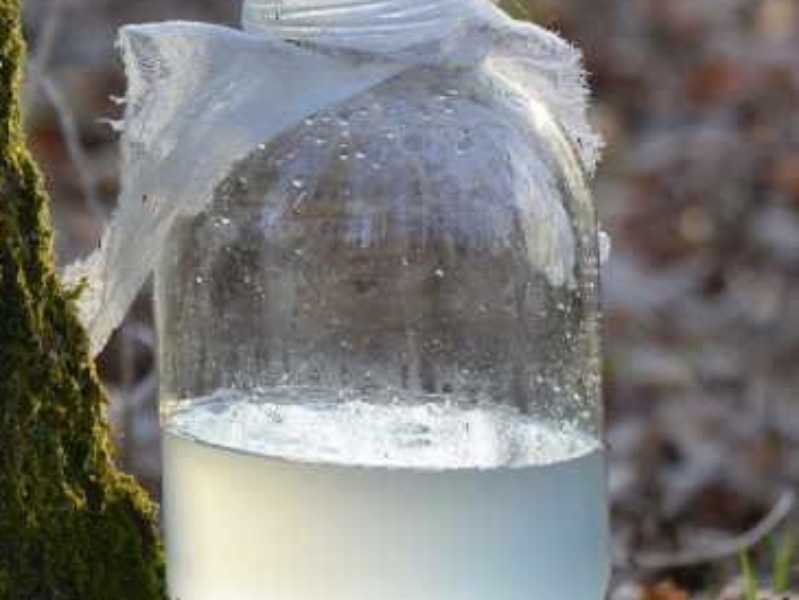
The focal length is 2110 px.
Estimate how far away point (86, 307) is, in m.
0.788
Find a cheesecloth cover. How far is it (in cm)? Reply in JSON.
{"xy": [294, 84], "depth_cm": 76.6}
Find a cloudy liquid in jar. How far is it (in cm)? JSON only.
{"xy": [377, 531], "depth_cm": 70.5}
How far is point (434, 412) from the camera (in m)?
0.781
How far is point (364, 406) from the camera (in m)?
0.790
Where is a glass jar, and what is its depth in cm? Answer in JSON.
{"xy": [388, 384], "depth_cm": 79.4}
